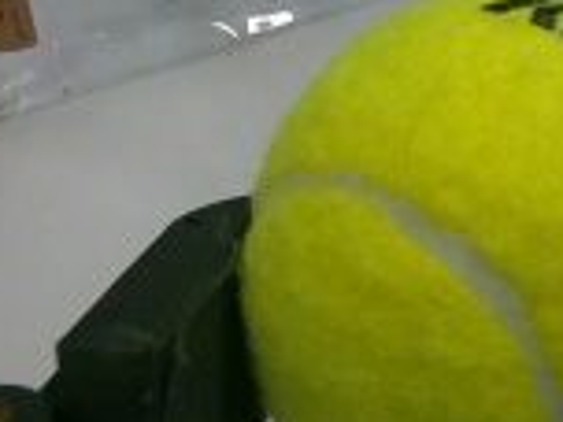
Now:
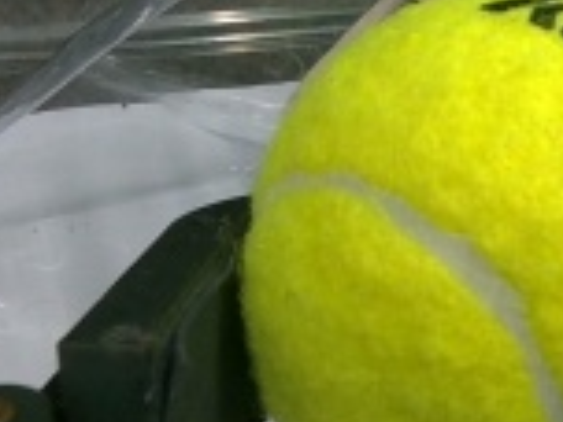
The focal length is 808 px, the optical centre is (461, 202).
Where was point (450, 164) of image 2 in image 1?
moved
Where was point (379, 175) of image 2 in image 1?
moved
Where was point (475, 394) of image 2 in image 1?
moved
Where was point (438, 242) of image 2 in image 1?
moved
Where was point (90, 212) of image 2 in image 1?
out of view
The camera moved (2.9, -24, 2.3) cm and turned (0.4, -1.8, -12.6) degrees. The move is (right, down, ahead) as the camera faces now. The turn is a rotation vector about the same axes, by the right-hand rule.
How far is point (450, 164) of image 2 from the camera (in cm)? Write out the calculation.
Same point in image 1: it moved, so can't triangulate
Estimated depth ≈ 6.7 cm
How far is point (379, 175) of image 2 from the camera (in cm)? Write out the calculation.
Same point in image 1: it moved, so can't triangulate
Estimated depth ≈ 7.0 cm
